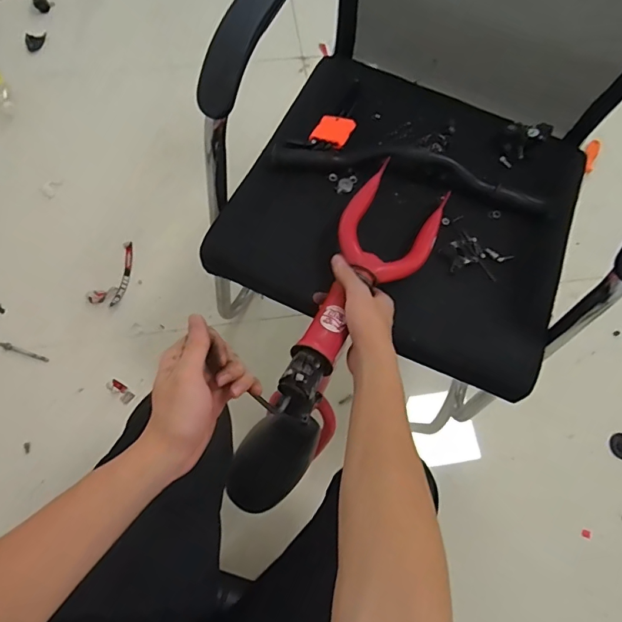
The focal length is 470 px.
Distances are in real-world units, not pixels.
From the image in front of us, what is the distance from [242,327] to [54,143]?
0.688 metres

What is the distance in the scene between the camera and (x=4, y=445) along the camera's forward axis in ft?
3.164

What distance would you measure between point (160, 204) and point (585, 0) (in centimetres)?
115.3

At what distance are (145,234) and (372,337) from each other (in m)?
0.834

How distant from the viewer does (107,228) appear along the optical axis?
1.131 m

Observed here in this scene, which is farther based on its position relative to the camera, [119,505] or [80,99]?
[80,99]

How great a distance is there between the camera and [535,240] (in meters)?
0.656

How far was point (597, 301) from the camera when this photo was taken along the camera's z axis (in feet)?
1.771

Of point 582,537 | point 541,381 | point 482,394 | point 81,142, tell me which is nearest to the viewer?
point 482,394

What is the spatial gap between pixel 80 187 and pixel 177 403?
1.006 metres

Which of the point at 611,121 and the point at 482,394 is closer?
the point at 482,394

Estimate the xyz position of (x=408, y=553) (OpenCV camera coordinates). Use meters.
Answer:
(0.065, 0.162, 0.314)

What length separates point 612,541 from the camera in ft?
3.120

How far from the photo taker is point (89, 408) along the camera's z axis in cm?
101.1

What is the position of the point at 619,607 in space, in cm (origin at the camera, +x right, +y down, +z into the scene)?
(59.8, 57.4, 91.2)

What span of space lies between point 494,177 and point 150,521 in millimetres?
631

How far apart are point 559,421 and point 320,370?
81.3 centimetres

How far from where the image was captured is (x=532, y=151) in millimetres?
715

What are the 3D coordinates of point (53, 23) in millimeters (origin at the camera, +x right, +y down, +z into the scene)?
(-766, -854, 1402)

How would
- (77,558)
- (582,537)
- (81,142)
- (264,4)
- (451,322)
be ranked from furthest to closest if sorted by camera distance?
(81,142) > (582,537) > (451,322) > (264,4) > (77,558)

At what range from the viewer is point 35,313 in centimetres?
106.3

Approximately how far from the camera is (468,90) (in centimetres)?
143.6
